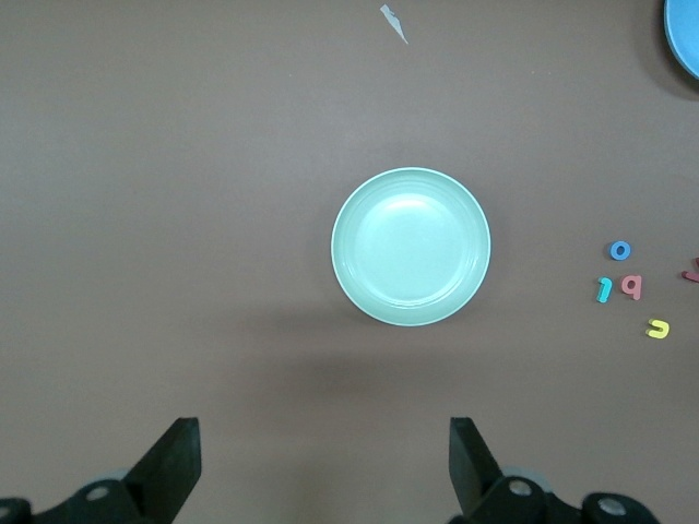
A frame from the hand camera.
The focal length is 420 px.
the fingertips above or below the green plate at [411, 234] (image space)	below
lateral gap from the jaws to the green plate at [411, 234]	0.084 m to the right
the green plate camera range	0.538 m
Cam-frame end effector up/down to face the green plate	up
